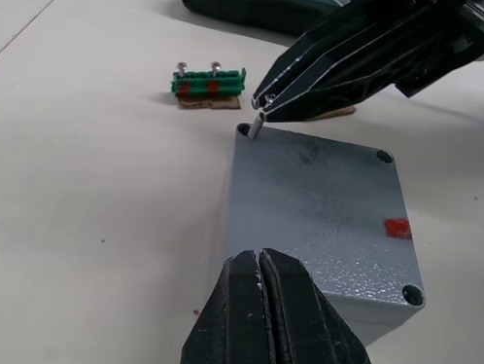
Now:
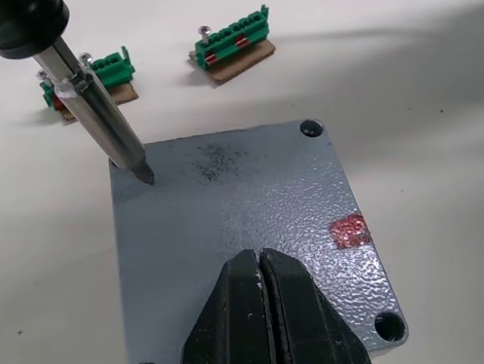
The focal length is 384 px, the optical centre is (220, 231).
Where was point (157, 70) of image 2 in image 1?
hidden
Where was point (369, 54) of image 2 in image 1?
[429, 140]
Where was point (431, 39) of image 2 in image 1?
[482, 147]
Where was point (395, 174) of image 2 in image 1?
[426, 233]
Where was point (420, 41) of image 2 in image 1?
[472, 145]
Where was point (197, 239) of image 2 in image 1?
[283, 201]
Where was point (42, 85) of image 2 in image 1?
[173, 74]
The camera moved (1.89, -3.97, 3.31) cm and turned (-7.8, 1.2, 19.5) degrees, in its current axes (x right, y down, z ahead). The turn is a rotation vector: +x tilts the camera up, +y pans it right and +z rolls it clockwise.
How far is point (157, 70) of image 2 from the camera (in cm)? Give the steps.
In image 1: hidden, so can't triangulate
Depth: about 22.2 cm
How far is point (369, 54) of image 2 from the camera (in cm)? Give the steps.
In image 1: (429, 140)
Lens distortion: small
Without the rotation = (429, 140) rotated by (7.8, -1.2, -19.5) degrees = (377, 17)
Parallax in y = 17 - 54 = -37 px
Pixels from centre = 17 - 231 = -214 px
Depth = (focal length * move down - pixels from centre * move ahead) / parallax = (384 * (-3.97) - (-214) * 3.31) / (-37) = (-1524.48 - (-708.34)) / (-37) = -816.14 / (-37) = 22.1 cm
